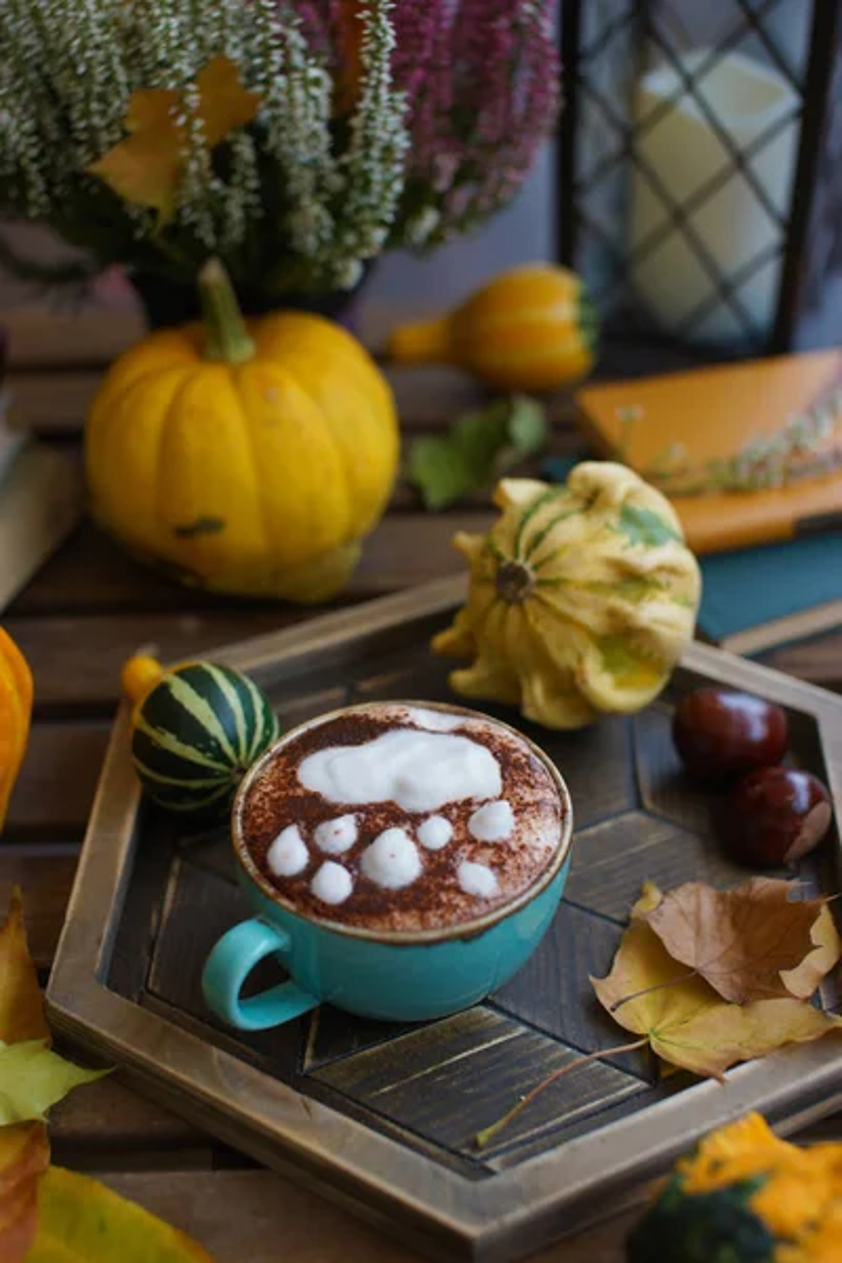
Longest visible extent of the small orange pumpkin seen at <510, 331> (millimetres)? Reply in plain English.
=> I make the small orange pumpkin seen at <510, 331> about 106 mm.
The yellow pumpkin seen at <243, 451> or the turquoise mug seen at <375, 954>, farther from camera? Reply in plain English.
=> The yellow pumpkin, it's more distant.
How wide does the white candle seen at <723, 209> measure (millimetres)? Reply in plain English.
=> Maybe 79 mm.
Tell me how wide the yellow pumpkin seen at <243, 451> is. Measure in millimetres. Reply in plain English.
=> Roughly 133 mm.
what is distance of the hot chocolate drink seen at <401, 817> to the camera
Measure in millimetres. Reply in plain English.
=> Its depth is about 690 mm.
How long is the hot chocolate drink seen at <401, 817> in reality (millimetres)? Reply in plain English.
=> I'd guess 110 mm.
